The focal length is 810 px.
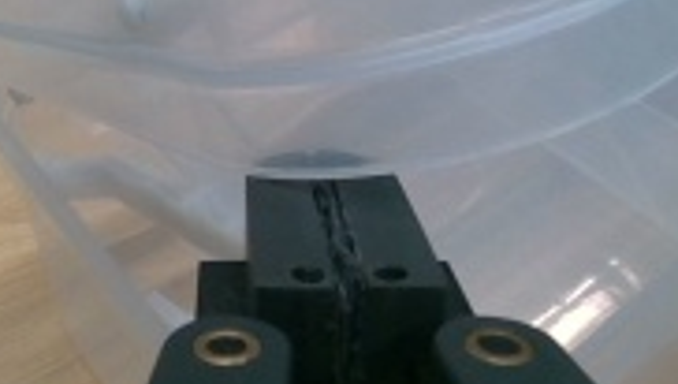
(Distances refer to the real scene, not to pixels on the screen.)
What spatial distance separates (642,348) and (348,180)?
21.1cm

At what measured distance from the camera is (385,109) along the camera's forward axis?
4.72 inches

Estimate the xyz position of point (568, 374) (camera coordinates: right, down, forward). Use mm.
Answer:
(19, 15, 72)

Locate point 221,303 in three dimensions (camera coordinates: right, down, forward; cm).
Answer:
(-1.3, 1.2, 9.0)

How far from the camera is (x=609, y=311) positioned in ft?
0.996

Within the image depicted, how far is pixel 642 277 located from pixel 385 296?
25.7cm

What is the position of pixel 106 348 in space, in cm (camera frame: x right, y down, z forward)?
(-7.7, 5.1, 25.9)

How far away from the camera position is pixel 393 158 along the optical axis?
0.122 metres

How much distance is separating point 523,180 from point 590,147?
0.039m

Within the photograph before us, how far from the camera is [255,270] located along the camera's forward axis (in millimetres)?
84

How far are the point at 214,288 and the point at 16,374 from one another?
0.666 ft

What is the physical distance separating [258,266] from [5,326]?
0.739 ft

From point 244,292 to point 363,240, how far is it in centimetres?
1.5

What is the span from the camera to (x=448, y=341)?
2.99 inches

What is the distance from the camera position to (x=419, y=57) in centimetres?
12.2

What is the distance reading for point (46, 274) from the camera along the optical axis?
0.295 meters

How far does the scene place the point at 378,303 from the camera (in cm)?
8.2

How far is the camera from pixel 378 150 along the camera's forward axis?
0.121 meters
